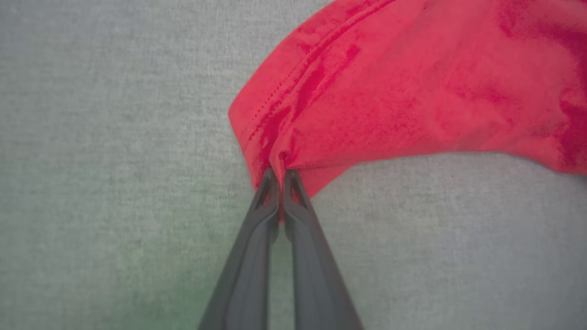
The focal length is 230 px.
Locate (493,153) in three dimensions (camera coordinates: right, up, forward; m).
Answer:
(0.121, 0.004, 0.130)

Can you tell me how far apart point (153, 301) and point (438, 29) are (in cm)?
20.7

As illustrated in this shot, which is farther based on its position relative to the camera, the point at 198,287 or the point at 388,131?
the point at 388,131

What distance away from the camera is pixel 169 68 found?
0.388ft

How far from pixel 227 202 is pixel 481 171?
142 millimetres

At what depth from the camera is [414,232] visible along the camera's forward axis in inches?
4.52

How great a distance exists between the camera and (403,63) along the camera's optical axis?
127 mm

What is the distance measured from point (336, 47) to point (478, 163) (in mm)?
106

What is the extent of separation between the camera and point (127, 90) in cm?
11.3

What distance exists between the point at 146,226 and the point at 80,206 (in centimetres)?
3.2

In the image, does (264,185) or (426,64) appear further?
(426,64)

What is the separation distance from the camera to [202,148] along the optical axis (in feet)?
0.360

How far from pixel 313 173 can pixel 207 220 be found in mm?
55

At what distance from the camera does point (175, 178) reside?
0.106 meters

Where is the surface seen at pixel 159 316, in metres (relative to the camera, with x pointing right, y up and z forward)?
(-0.057, -0.068, 0.094)

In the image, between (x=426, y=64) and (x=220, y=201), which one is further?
(x=426, y=64)

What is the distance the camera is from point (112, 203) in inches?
3.95

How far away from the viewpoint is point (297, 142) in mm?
111

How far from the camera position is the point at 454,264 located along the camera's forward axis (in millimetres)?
115

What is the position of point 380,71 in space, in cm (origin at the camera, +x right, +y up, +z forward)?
(5.0, 4.9, 12.5)

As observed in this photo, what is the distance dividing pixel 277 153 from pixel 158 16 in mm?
110
